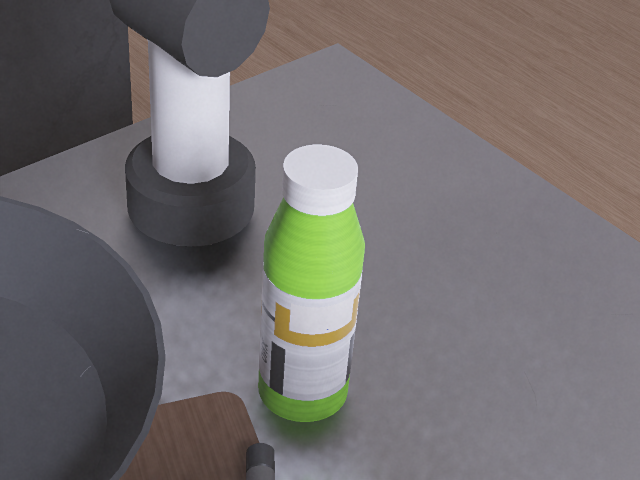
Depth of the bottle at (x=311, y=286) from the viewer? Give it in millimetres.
Maybe 474 mm.
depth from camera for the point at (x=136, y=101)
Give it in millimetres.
Maybe 2040 mm.
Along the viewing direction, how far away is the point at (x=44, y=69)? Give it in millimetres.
1000 mm, roughly.
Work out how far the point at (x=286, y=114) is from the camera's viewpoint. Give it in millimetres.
Depth: 717 mm.
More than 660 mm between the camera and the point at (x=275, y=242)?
no
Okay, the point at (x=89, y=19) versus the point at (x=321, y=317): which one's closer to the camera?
The nearer one is the point at (x=321, y=317).
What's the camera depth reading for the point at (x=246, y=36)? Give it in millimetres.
About 553 mm.
